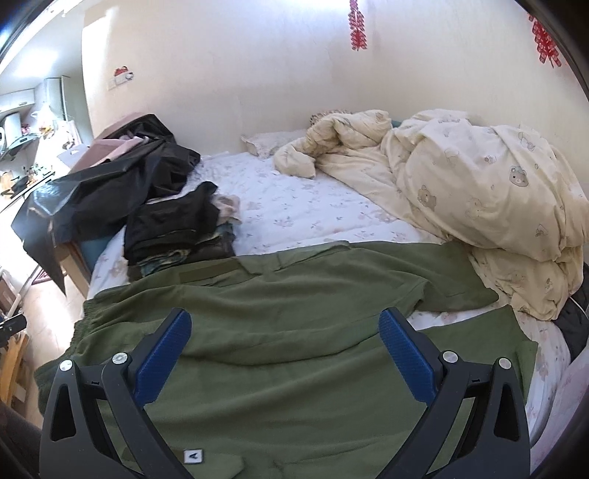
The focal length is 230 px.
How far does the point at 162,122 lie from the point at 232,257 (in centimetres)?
134.4

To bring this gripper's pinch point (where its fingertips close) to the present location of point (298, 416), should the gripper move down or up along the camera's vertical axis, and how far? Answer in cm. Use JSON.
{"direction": "down", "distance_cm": 20.0}

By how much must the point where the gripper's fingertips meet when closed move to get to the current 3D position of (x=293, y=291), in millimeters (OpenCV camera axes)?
(3, 58, 305)

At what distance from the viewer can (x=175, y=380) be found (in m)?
0.278

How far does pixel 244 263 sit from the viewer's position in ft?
1.641

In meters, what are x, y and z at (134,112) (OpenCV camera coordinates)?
(-1.074, -0.890, 1.065)

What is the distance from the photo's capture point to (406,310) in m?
0.354

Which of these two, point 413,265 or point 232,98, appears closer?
point 413,265

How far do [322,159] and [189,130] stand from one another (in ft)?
3.223

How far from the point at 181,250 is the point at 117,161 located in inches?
25.81

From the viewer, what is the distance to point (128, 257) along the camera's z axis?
44.4 centimetres

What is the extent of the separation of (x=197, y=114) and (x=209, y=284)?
134.8cm

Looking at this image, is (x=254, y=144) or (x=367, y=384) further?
(x=254, y=144)

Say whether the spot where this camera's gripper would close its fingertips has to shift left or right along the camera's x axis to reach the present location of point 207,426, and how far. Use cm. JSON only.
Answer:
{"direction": "left", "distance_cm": 12.0}

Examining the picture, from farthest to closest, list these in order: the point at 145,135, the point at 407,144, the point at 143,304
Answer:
the point at 145,135, the point at 407,144, the point at 143,304

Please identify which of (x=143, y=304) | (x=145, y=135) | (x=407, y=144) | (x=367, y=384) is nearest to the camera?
(x=367, y=384)

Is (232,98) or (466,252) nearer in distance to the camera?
(466,252)

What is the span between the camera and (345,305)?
1.313 feet

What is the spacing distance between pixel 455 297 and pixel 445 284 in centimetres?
3.6

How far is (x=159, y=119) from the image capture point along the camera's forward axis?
1.184 m

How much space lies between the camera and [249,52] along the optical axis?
112.1cm

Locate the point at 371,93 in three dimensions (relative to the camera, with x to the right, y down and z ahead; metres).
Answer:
(0.641, -1.206, 1.441)

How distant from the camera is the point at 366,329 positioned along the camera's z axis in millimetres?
347

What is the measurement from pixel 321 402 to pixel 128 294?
17.72 inches

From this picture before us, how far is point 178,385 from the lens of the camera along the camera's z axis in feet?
0.895

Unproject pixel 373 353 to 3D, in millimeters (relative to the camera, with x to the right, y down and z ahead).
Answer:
(124, 170, 300)

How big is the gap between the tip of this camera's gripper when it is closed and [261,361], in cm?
24.7
